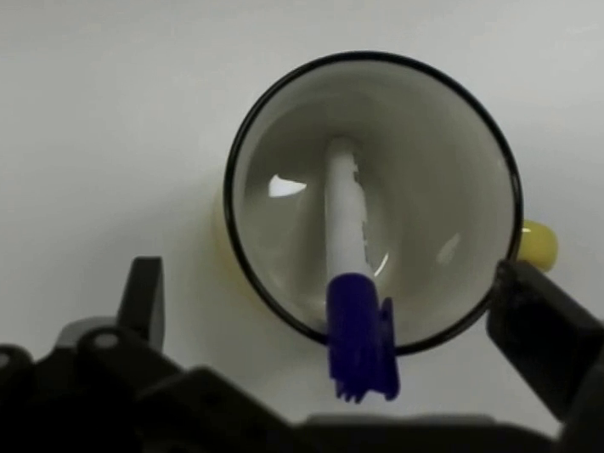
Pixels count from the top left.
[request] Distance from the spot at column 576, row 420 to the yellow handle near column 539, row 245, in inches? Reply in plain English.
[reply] Going straight from the yellow handle near column 539, row 245 to the spot at column 576, row 420 covers 5.6 inches.
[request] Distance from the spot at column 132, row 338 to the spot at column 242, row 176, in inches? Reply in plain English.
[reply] Going straight from the spot at column 242, row 176 to the spot at column 132, row 338 covers 3.8 inches.
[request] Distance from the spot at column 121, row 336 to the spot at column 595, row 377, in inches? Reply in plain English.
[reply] Going straight from the spot at column 595, row 377 to the spot at column 121, row 336 covers 3.1 inches.
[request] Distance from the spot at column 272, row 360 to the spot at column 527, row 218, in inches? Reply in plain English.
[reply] Going straight from the spot at column 527, row 218 to the spot at column 272, row 360 covers 5.4 inches.
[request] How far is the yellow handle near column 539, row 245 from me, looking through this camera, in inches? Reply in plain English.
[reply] The yellow handle near column 539, row 245 is at a depth of 9.0 inches.
